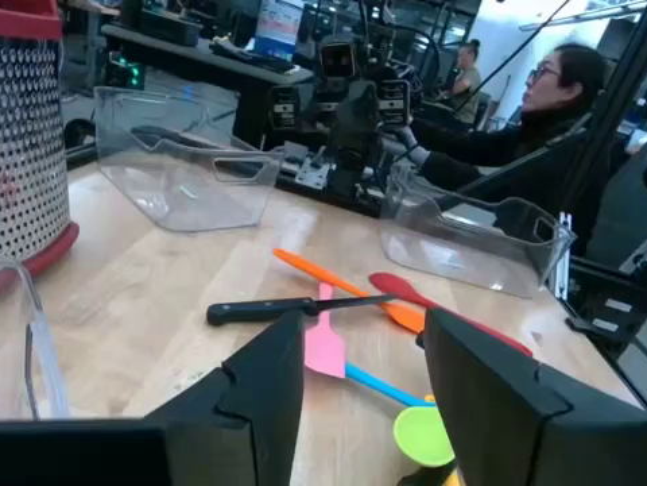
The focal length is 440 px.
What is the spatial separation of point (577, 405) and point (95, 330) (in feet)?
1.121

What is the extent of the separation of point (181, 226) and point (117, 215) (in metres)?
0.072

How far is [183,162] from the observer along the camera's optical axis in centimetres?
47.7

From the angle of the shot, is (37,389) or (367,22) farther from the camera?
(367,22)

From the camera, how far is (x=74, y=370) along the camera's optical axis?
0.945 feet

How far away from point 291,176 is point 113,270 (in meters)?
0.433

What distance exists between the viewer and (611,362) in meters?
0.514

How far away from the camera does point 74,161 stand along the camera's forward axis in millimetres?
587

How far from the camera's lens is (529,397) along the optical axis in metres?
0.063

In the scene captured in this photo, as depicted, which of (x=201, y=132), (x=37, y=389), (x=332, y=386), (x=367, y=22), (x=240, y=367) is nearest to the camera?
(x=240, y=367)

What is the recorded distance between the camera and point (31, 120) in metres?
0.319

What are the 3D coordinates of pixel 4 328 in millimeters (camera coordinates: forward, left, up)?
(303, 226, -61)

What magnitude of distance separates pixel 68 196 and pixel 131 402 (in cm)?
21.4

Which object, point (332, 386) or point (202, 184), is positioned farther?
point (202, 184)

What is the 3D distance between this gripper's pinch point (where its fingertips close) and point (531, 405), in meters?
0.052

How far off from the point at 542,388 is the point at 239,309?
1.101 ft

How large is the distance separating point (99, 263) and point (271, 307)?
16.9 cm

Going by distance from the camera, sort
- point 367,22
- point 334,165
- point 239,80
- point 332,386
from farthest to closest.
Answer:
point 239,80, point 334,165, point 367,22, point 332,386

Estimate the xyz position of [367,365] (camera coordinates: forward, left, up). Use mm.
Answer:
(381, -38, -107)

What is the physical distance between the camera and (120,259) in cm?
42.2

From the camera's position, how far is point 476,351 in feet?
0.261

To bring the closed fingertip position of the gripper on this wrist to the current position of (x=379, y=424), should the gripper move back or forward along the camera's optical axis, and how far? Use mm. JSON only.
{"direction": "forward", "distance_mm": 212}

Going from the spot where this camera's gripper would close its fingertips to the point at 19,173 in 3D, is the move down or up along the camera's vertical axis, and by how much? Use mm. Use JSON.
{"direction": "up", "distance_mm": 72}

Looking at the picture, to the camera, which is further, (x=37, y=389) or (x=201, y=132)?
(x=201, y=132)

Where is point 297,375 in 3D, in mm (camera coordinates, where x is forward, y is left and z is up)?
(90, 5, -28)

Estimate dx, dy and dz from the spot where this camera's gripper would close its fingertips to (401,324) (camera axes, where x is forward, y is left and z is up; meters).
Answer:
(0.349, -0.072, -0.065)

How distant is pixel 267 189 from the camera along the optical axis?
570mm
